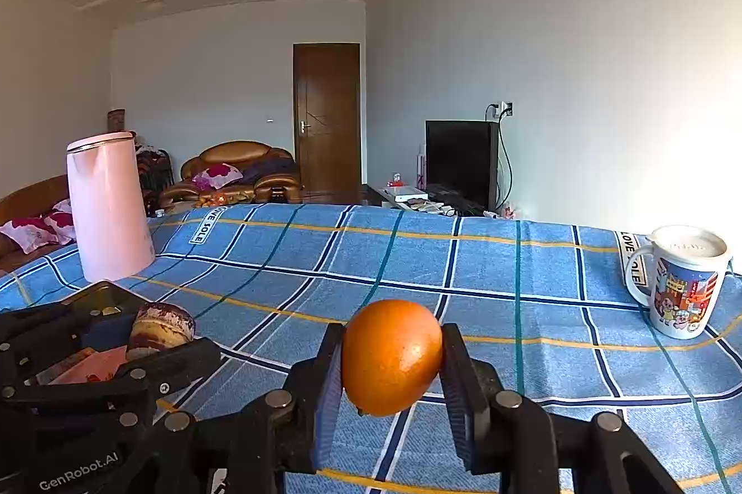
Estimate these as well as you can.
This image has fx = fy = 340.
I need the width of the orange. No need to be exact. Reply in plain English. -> That'd be about 0.03 metres.
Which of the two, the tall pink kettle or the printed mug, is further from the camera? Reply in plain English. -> The tall pink kettle is the farther one.
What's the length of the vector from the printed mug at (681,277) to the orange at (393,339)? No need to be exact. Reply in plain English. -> Around 0.30 metres, point to point.
